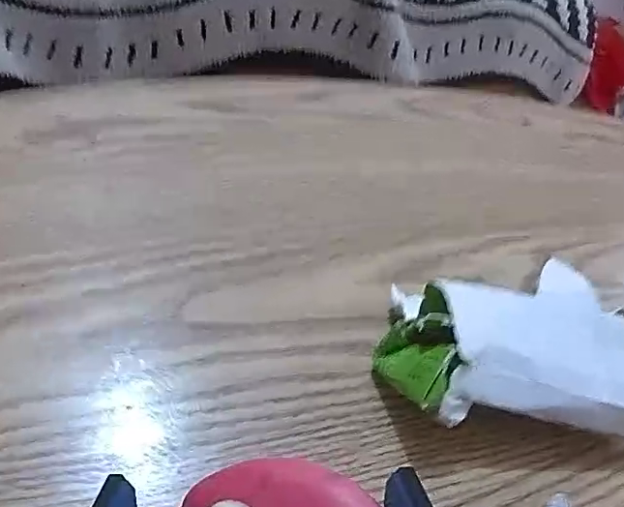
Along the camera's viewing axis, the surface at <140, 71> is 695 millimetres out.
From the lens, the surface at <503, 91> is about 957 millimetres away.
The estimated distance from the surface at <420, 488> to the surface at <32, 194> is 214 millimetres.
